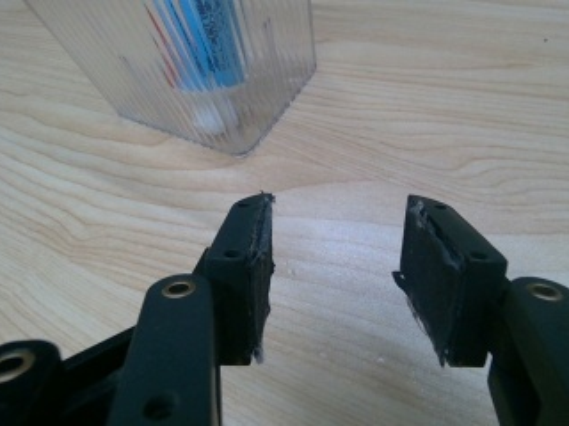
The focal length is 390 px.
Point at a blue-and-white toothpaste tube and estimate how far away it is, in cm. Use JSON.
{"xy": [201, 25], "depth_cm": 13.9}
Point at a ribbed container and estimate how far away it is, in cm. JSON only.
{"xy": [198, 66], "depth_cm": 15.2}
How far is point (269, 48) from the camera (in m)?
0.176
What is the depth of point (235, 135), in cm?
18.3
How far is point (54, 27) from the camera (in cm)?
17.6
